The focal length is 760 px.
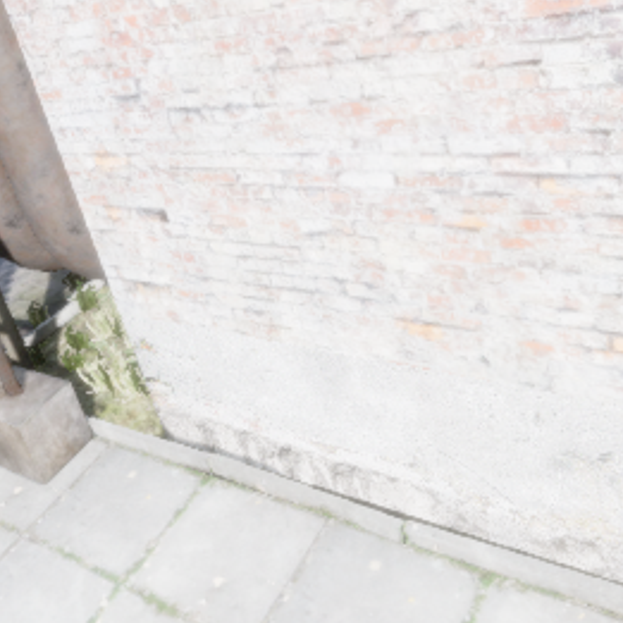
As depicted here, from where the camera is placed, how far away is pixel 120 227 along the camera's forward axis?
4.90 meters

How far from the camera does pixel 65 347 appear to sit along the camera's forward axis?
755cm

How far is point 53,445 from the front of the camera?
588 cm

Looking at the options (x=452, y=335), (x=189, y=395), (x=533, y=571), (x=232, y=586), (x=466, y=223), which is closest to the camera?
(x=466, y=223)

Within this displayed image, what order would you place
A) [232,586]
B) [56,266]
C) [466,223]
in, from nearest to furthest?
[466,223] → [232,586] → [56,266]

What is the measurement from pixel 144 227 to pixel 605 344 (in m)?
2.67

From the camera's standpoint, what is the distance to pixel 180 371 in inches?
216

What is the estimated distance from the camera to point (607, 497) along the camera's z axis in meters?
4.22

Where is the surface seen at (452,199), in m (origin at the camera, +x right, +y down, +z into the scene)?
(0.62, -0.53, 3.61)

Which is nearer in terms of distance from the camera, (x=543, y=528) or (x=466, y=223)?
(x=466, y=223)

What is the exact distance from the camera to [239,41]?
143 inches

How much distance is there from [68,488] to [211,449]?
115cm

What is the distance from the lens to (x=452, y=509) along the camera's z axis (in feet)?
15.9

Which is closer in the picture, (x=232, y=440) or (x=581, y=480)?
(x=581, y=480)

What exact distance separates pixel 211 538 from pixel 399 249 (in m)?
2.47

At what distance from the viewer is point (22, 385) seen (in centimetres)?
601

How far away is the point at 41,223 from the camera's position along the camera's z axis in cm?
588

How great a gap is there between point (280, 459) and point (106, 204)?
213cm

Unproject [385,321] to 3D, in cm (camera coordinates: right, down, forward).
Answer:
(36, 3, 424)

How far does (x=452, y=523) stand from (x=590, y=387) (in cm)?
147

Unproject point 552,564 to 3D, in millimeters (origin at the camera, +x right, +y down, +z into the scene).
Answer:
(1220, 1305, 4491)

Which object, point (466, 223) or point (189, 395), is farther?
point (189, 395)

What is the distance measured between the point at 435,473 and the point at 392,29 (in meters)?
2.62
